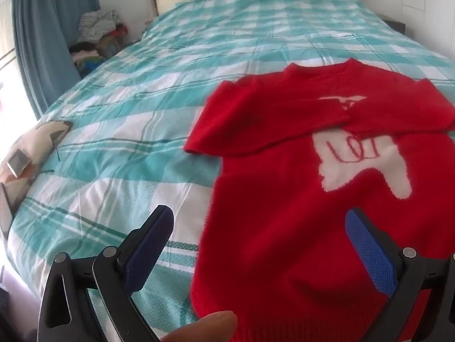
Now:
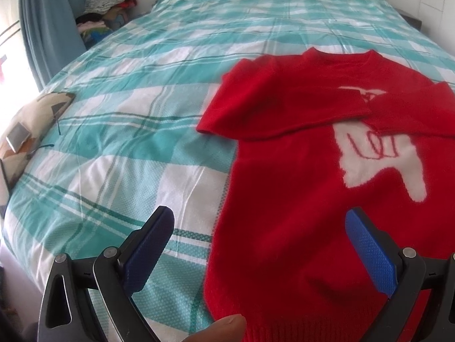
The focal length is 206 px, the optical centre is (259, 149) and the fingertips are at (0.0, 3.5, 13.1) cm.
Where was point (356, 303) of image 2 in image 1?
[343, 302]
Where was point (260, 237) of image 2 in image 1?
[243, 245]
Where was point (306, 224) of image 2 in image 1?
[287, 229]
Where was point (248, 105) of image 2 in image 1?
[230, 123]
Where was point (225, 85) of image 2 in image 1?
[208, 107]
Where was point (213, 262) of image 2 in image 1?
[200, 269]
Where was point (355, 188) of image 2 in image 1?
[334, 191]
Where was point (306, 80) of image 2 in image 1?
[287, 95]
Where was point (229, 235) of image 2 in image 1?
[215, 244]
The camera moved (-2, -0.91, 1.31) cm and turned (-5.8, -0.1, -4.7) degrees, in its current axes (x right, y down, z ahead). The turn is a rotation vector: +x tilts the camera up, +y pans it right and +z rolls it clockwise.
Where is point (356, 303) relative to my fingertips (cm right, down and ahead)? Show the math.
In image 1: (343, 302)
Lens distortion: too large to triangulate
Depth ≈ 10.8 cm
Right of the camera ≈ 7.3 cm
Down from the camera ≈ 11.5 cm
From the fingertips = (right, down, depth) - fingertips = (7.3, 11.5, 10.8) - (0.0, 3.5, 13.1) = (7.3, 8.0, -2.3) cm
If I closed now, would that point be between the fingertips? no
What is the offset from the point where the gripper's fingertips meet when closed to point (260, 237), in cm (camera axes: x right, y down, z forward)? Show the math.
In image 1: (243, 245)
Lens distortion: small
Corrected for the turn = (243, 245) rotated by (5.8, 0.1, 4.7) degrees = (237, 219)
Shift in x = 237 - 260 = -23 px
Pixels from centre = 237 - 259 = -22 px
Depth = (focal length · move right - pixels from centre · move ahead) / shift = (206 · (-2) - (-22) · 1.31) / (-23) = (-412 - (-28.82)) / (-23) = -383.18 / (-23) = 16.7 cm
Right of the camera ≈ 0.1 cm
Down from the camera ≈ 7.7 cm
From the fingertips = (right, down, depth) - fingertips = (0.1, 7.7, 16.7) - (0.0, 3.5, 13.1) = (0.1, 4.2, 3.6) cm
If I closed now, would that point be between the fingertips? no
